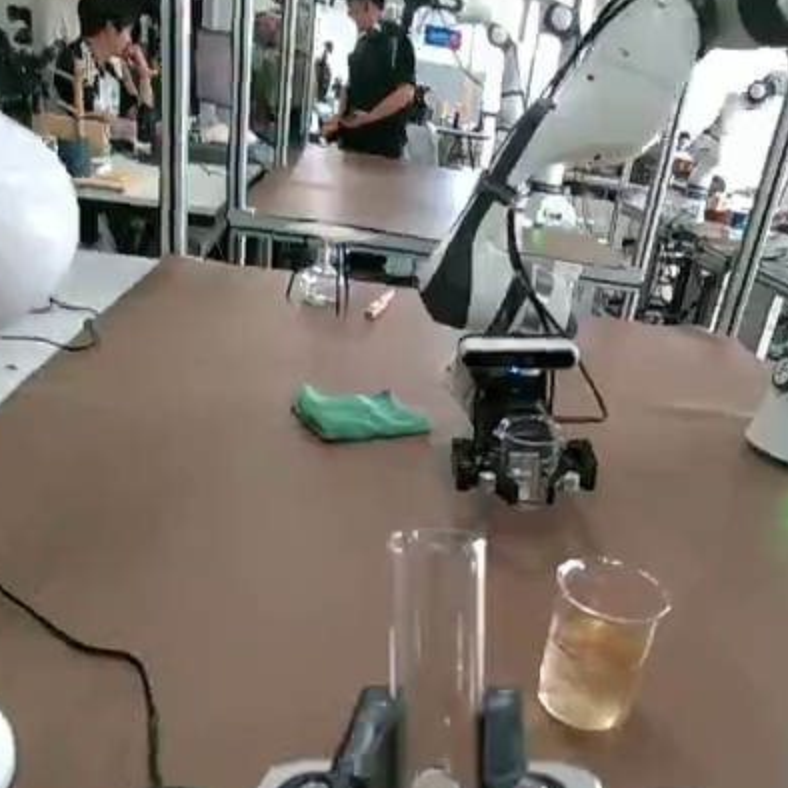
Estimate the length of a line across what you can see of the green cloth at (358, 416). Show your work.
Actual size ≈ 16.5 cm
Endpoints: (292, 410), (429, 424)
Size in pixels = √((429 - 292)² + (424 - 410)²) = 138 px
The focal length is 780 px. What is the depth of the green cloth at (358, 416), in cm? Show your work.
Distance = focal length · actual size / size in pixels = 780 · 16.5 / 138 = 93.3 cm
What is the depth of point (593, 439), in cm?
102.8
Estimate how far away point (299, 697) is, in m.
0.52
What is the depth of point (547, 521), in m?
0.80
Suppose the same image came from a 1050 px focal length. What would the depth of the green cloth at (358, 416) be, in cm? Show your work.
Distance = focal length · actual size / size in pixels = 1050 · 16.5 / 138 = 125.5 cm
